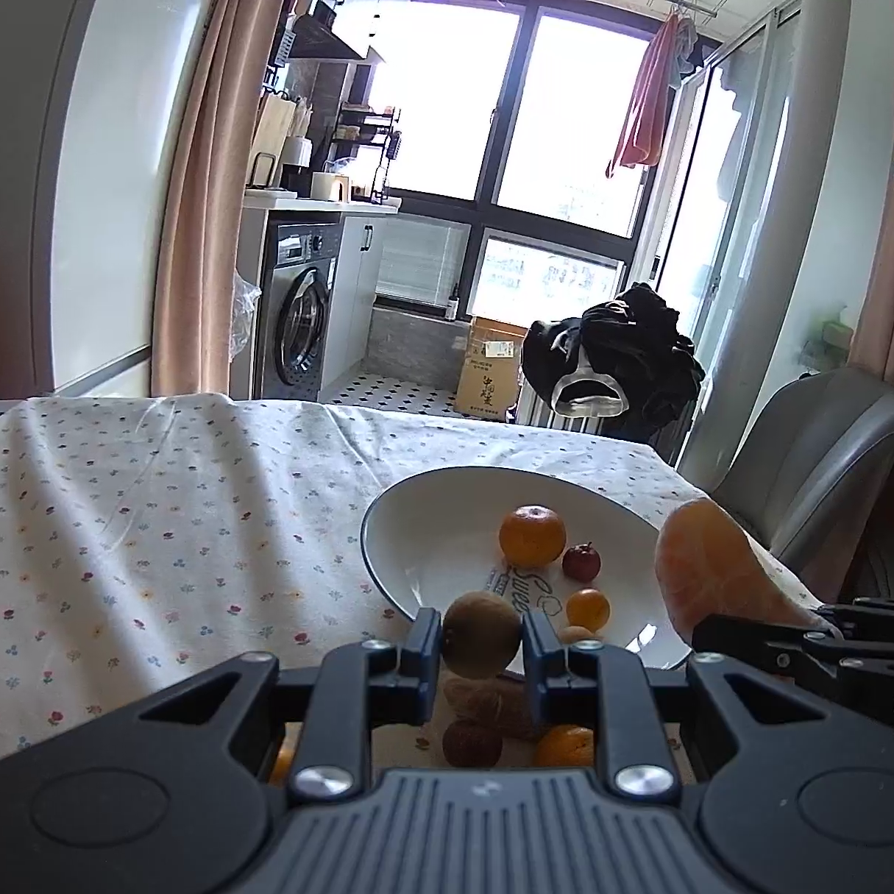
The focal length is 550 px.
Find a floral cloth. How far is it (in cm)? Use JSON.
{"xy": [91, 552], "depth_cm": 25.4}
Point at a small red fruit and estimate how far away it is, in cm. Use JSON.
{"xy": [582, 559], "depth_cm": 35.3}
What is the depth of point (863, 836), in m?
0.041
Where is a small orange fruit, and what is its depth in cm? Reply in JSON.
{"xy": [533, 536], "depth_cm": 34.2}
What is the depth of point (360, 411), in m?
0.536
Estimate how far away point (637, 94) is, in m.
1.753
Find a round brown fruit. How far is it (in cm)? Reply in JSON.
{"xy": [480, 629], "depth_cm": 14.7}
